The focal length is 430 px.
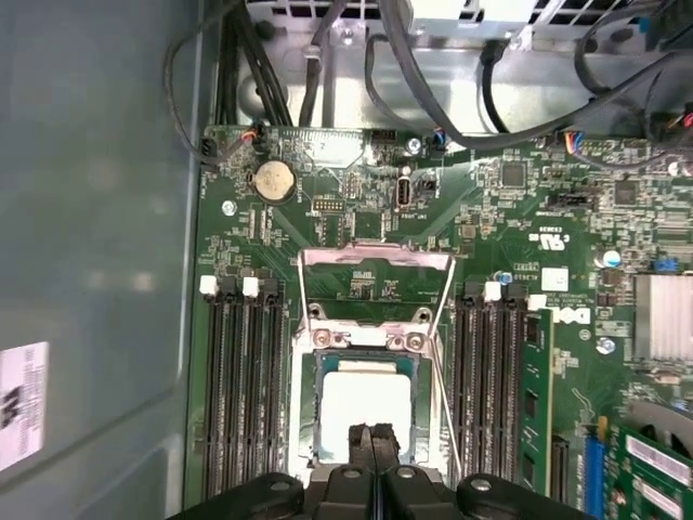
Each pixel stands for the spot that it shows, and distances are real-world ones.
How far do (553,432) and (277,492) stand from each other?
0.561 feet

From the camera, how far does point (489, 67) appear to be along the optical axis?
0.754 ft

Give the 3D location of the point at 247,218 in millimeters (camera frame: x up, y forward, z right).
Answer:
(24, 222, -50)

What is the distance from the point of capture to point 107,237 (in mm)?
148

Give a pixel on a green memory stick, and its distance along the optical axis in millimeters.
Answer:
[536,400], 194 millimeters

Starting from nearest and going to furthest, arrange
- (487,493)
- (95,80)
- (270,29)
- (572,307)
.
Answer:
1. (487,493)
2. (95,80)
3. (572,307)
4. (270,29)

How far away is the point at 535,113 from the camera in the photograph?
235 mm

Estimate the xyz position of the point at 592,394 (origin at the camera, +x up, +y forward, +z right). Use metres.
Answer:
(-0.066, 0.215, 0.126)

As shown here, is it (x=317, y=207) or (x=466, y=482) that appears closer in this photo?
(x=466, y=482)

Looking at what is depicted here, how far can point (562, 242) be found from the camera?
0.718ft

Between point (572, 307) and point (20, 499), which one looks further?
point (572, 307)

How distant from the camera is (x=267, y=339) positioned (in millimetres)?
218

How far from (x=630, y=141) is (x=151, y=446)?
0.275m

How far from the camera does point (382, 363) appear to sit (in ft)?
0.692

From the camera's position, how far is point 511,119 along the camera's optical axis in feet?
0.770

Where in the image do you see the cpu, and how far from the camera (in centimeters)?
(369, 400), 20.8 centimeters

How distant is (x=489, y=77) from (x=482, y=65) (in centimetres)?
1.2

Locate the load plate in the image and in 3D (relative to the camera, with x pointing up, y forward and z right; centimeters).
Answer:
(374,255), at (0.5, 21.4, 1.5)

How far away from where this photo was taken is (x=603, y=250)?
0.711 feet

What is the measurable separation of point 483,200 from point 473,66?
0.079 m

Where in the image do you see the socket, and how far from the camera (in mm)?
(299,432), 215 mm
